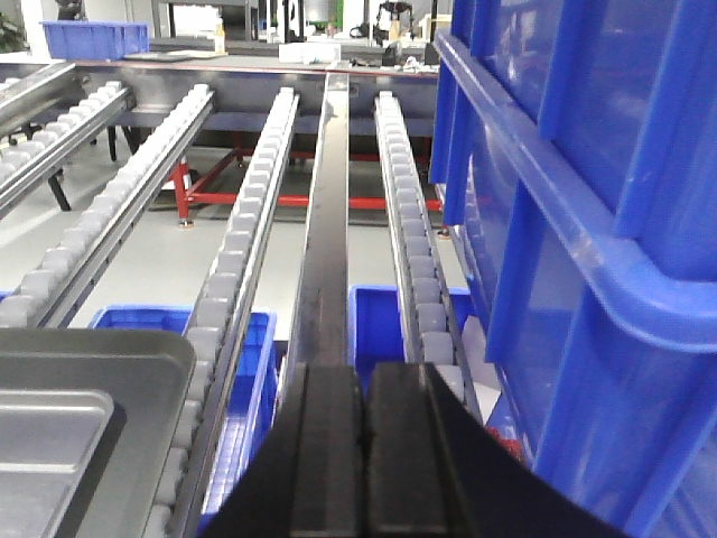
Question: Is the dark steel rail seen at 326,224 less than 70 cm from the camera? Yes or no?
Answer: Yes.

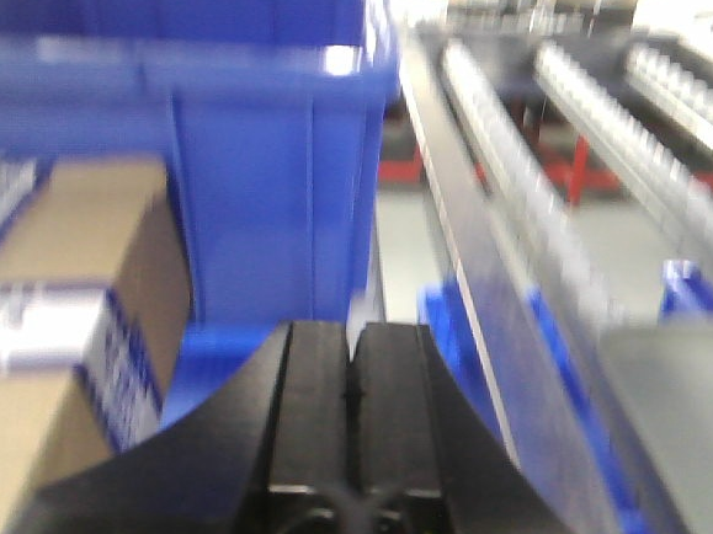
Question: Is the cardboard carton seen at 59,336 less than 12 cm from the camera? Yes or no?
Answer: No.

